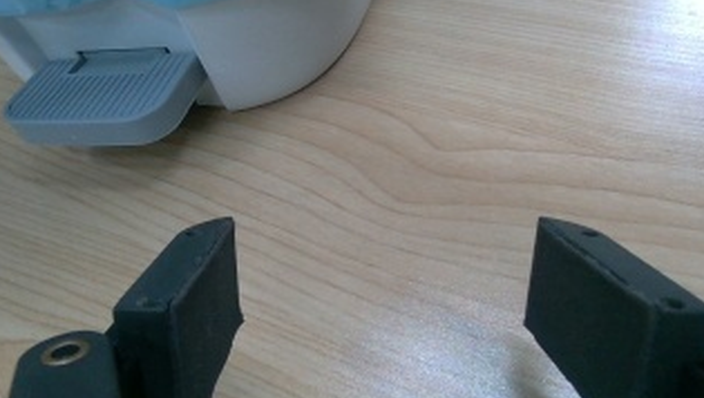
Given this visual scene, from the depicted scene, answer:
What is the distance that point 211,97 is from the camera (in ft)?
0.618

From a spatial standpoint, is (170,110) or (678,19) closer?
(170,110)

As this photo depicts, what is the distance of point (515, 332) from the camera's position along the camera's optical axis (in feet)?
0.409

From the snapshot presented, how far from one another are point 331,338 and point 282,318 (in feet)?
0.053

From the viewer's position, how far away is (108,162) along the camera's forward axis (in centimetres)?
19.1

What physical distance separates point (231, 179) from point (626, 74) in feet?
0.474

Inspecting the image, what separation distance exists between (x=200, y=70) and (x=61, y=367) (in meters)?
0.133

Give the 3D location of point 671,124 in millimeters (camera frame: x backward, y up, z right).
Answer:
(-158, 24, 102)

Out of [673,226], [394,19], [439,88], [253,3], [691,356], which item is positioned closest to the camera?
[691,356]

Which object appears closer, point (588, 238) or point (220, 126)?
point (588, 238)

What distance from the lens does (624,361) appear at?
0.234ft

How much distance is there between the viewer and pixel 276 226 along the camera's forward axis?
0.518 ft

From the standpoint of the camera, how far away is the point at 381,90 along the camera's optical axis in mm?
190

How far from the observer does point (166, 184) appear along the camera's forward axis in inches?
7.03

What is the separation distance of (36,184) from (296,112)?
10.8 centimetres

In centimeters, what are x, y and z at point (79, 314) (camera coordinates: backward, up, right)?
(-15.0, -3.6, -8.6)

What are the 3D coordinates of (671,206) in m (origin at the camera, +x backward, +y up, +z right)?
(-0.140, -0.002, 0.091)

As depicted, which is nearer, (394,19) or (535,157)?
(535,157)

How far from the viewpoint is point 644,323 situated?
0.221 feet

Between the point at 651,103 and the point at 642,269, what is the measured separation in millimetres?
112

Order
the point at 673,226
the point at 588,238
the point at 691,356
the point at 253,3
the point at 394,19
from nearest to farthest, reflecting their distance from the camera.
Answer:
the point at 691,356 → the point at 588,238 → the point at 673,226 → the point at 253,3 → the point at 394,19

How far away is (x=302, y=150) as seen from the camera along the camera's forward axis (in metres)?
0.177

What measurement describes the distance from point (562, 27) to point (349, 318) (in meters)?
0.144
